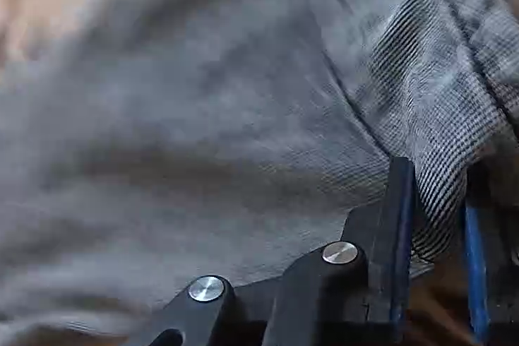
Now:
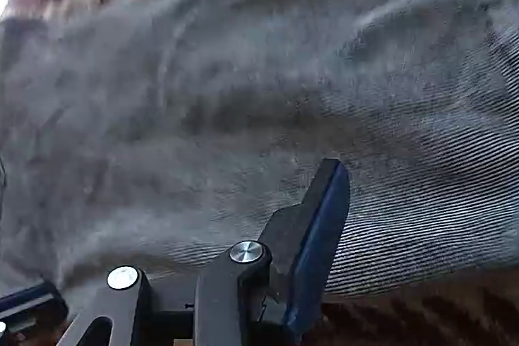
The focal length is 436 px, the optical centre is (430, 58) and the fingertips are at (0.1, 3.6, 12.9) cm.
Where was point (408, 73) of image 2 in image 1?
[250, 102]
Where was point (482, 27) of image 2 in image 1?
[314, 41]
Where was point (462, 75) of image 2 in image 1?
[295, 97]
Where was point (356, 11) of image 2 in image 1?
[208, 44]
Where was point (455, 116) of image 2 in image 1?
[285, 140]
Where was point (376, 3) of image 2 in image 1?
[223, 33]
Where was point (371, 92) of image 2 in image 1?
[216, 128]
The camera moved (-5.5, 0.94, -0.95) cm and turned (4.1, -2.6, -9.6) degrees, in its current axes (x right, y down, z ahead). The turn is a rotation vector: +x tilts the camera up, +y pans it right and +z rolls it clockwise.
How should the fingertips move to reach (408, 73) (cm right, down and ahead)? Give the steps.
Same point in image 1: (250, 102)
Lens distortion: too large to triangulate
Estimated depth ≈ 16.3 cm
Right of the camera = (x − centre x) × depth ÷ focal length = (408 − 430) × 16.3 ÷ 436 = -0.8 cm
Down from the camera = (y − centre y) × depth ÷ focal length = (73 − 58) × 16.3 ÷ 436 = 0.6 cm
From the fingertips = (right, down, depth) − fingertips = (-0.8, 0.6, 16.3) − (0.1, 3.6, 12.9) = (-0.9, -3.0, 3.4) cm
Is that point where the fingertips would close? no
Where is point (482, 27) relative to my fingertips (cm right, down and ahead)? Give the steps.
Same point in image 1: (314, 41)
Lens distortion: small
With the camera's turn undone = (314, 41) rotated by (-4.1, 2.6, 9.6) degrees = (337, 55)
Parallax in x = 337 − 482 = -145 px
Pixels from centre = 337 − 430 = -93 px
Depth = (focal length × move right − pixels from centre × move ahead) ÷ parallax = (436 × (-5.5) − (-93) × (-0.95)) ÷ (-145) = (-2398 − 88.35) ÷ (-145) = -2486.35 ÷ (-145) = 17.1 cm
Right of the camera = (x − centre x) × depth ÷ focal length = (482 − 430) × 17.1 ÷ 436 = 2.0 cm
Down from the camera = (y − centre y) × depth ÷ focal length = (27 − 58) × 17.1 ÷ 436 = -1.2 cm
From the fingertips = (right, down, depth) − fingertips = (2.0, -1.2, 17.1) − (0.1, 3.6, 12.9) = (1.9, -4.8, 4.2) cm
Is that point where the fingertips would close? no
